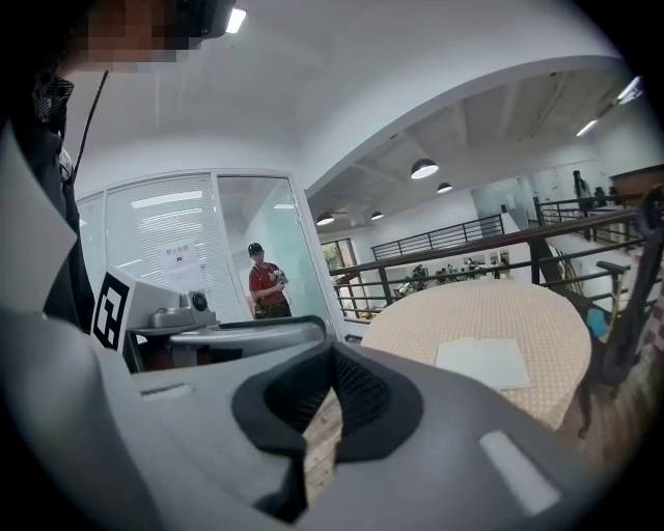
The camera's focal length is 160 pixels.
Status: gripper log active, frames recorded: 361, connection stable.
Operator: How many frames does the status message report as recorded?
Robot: 361 frames
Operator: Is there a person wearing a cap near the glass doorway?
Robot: Yes, a person wearing a dark cap is standing near the glass doorway.
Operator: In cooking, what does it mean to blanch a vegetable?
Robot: It means to boil the vegetable briefly and then cool it quickly, usually in ice water.
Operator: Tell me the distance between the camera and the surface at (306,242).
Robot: 6.7 ft
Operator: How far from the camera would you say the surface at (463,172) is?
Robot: 14.6 ft
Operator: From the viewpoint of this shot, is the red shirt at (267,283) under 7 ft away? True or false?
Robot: true
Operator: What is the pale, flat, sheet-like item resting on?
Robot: It is resting on the round table with the patterned covering.
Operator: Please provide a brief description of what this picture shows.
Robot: The picture shows a fisheye view from a gripper inside a bright, white-walled building with an upper level, where people, furniture and dark metal barriers are visible.
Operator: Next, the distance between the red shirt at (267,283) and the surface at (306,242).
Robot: 2.5 ft
